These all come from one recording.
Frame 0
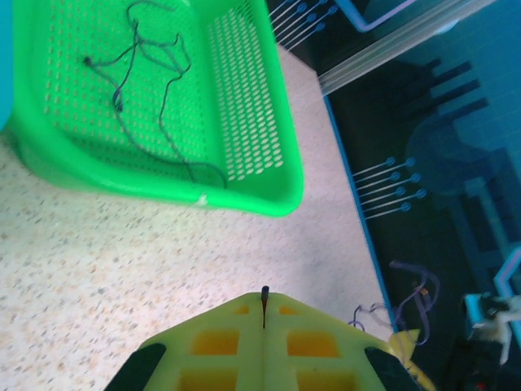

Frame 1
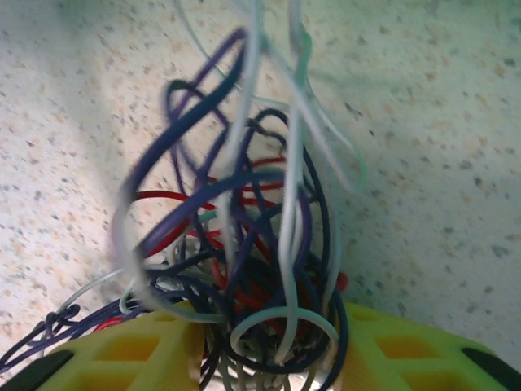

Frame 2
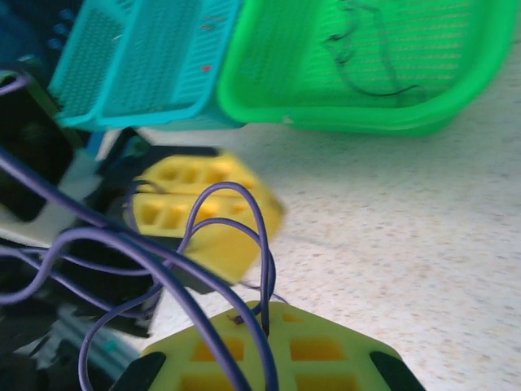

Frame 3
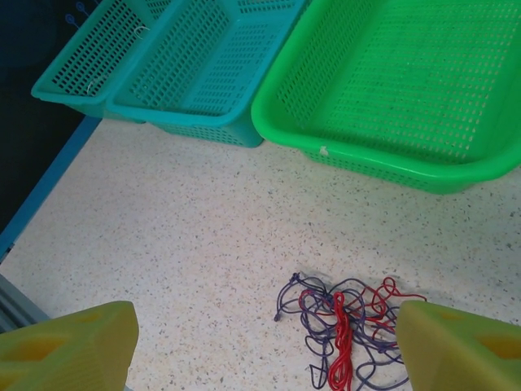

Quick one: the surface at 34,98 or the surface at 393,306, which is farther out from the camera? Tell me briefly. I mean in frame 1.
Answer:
I think the surface at 34,98.
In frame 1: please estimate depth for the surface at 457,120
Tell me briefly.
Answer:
Depth: 94 mm.
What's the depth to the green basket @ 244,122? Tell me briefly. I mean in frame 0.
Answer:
Roughly 376 mm from the viewpoint.
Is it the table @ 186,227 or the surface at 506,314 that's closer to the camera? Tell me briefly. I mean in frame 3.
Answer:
The closer one is the surface at 506,314.
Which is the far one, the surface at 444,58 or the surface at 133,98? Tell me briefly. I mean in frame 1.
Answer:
Looks like the surface at 133,98.
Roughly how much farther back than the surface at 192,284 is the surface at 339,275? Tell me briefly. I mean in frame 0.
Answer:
Roughly 237 mm farther from the camera.
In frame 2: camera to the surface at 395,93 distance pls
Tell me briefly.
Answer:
331 mm from the camera.
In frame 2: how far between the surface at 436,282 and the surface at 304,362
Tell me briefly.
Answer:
About 253 mm.
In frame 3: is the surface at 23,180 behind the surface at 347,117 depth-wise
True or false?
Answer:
true
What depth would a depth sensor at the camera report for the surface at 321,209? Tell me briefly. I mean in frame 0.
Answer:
The camera is 568 mm from the surface at 321,209.
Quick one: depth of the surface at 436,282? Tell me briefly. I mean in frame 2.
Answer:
That's 266 mm.
